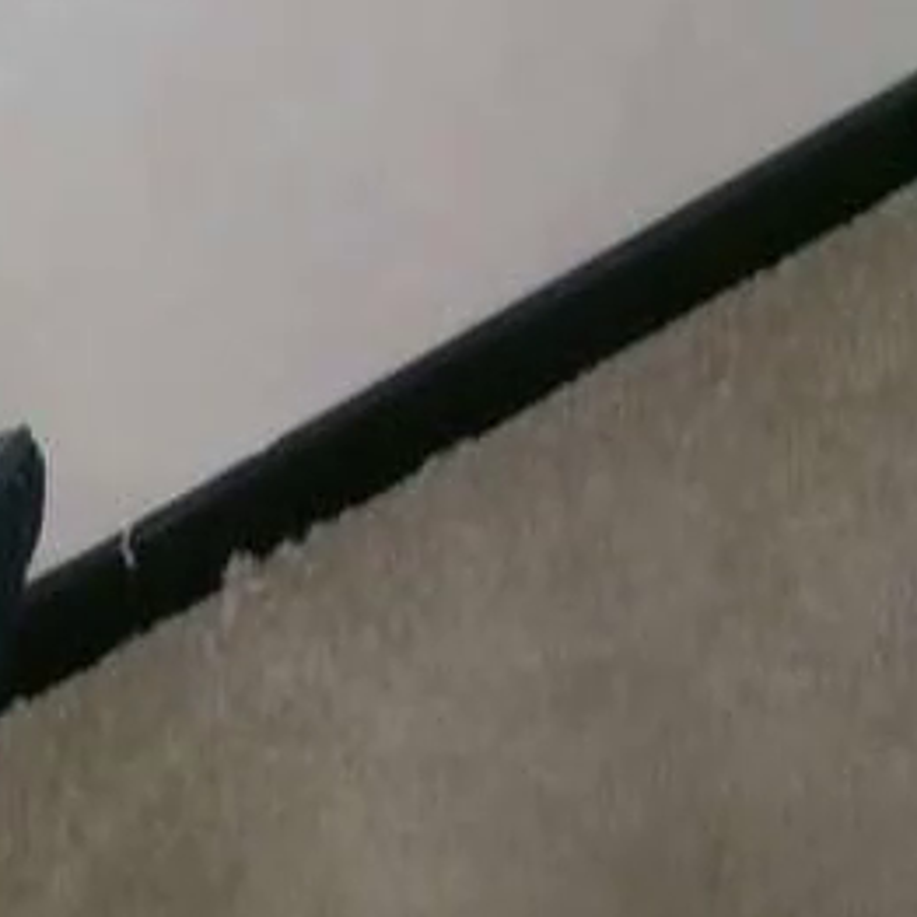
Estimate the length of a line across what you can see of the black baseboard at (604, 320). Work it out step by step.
Actual size ≈ 4.8 cm
Endpoints: (575, 271), (621, 349)
Apparent size = √((621 − 575)² + (349 − 271)²) = 91 px
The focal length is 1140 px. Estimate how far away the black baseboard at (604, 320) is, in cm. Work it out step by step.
Distance from the camera = focal length × actual size / apparent size = 1140 × 4.8 / 91 = 60.1 cm
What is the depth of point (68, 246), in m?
0.508
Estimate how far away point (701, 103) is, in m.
0.586
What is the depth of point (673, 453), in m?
0.599
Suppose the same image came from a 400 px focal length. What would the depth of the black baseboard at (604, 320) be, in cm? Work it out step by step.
Distance from the camera = focal length × actual size / apparent size = 400 × 4.8 / 91 = 21.1 cm
